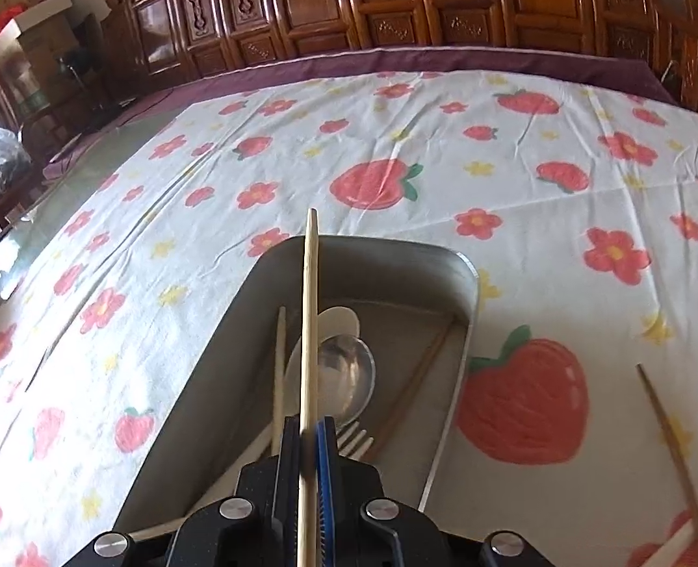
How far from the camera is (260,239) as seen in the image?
1.070 feet

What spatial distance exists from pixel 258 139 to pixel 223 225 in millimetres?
171

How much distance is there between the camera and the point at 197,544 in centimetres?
5.8

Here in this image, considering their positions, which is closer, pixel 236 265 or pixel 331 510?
pixel 331 510

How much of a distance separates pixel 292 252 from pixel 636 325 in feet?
0.715

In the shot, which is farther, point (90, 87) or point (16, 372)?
point (90, 87)

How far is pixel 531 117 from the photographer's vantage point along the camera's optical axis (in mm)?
390

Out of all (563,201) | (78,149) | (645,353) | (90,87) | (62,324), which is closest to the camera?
(645,353)

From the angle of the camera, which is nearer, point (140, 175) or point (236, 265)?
point (236, 265)

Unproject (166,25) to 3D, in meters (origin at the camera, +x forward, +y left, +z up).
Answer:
(1.248, 0.688, 1.077)

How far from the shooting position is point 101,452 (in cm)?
21.5

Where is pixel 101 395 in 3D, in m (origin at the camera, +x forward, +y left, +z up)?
(0.250, 0.184, -0.080)

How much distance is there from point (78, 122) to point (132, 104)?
25.3cm

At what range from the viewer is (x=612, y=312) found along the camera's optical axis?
21.2 centimetres

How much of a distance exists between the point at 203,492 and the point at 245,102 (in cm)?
59.0

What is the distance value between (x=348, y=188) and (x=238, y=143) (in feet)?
0.684

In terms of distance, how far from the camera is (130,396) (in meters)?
0.243

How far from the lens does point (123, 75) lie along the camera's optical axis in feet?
4.771

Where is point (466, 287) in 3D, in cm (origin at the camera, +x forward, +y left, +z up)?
(19.6, -5.9, -0.1)

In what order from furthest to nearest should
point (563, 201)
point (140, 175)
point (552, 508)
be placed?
point (140, 175) > point (563, 201) > point (552, 508)

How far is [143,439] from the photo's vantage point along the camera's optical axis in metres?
0.217

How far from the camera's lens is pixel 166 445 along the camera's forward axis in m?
0.159

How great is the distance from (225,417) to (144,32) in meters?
1.765
